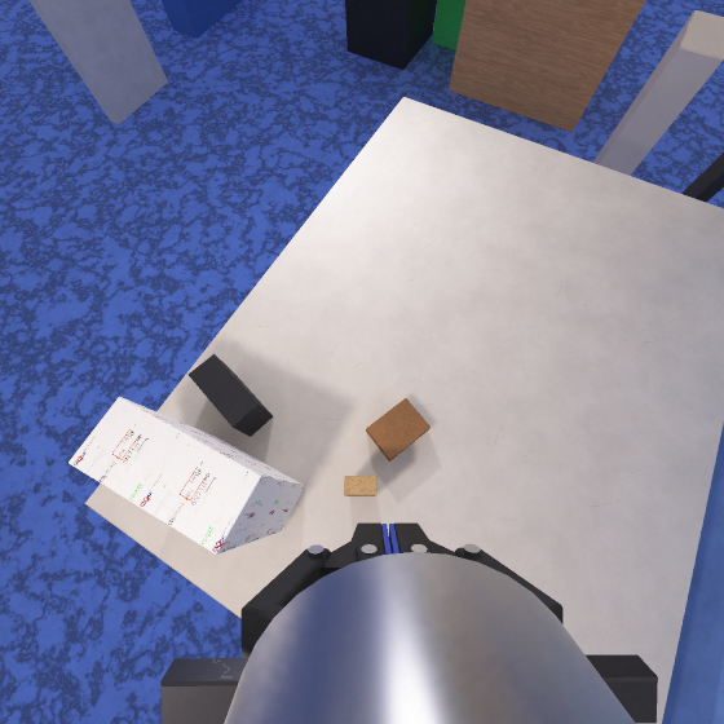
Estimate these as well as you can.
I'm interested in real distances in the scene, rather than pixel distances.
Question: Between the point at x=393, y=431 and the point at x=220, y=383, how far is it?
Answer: 25.6cm

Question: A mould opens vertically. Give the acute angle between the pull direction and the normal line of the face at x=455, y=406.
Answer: 0°

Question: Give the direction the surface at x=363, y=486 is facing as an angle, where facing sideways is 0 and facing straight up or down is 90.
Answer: 90°

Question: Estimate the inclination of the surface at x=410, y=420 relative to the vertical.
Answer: 90°

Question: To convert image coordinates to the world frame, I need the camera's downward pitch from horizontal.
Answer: 69°

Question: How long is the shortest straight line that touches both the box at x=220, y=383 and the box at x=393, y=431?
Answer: 14.8cm

